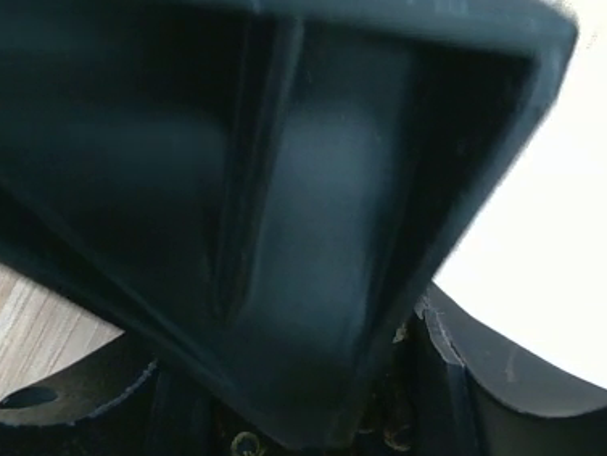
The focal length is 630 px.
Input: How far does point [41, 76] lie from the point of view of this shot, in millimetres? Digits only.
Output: 63
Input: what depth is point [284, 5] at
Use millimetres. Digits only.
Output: 50
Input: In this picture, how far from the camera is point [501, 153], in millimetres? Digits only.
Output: 59
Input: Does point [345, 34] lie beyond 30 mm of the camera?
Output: yes
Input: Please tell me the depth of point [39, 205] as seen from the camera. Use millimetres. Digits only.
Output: 72
